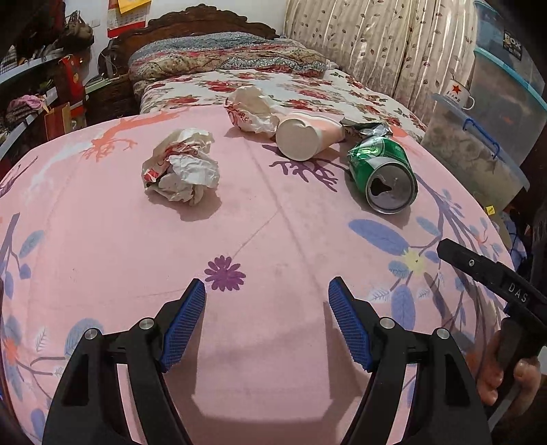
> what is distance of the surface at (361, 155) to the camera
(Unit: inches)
~7.9 in
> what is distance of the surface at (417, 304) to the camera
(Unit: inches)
~5.5 in
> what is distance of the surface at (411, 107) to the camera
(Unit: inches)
~39.5 in
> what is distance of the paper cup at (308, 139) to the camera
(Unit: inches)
~8.5 in
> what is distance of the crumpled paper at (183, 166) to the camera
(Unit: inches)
~5.5 in
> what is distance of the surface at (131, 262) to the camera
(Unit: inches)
~5.0 in
